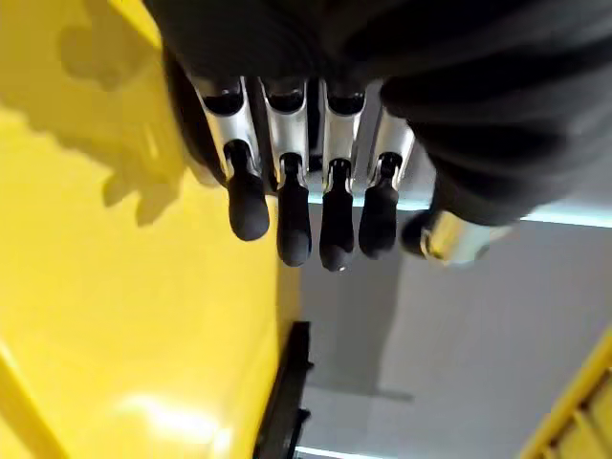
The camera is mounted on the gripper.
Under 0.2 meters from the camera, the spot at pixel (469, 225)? Yep
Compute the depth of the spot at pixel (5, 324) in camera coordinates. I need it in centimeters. 9.0 centimeters from the camera.
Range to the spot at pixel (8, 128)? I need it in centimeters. I'd say 8.3 centimeters.
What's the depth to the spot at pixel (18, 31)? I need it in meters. It's 0.080 meters away.
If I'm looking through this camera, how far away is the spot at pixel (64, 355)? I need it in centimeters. Around 11.1 centimeters.
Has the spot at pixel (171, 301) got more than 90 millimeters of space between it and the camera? Yep
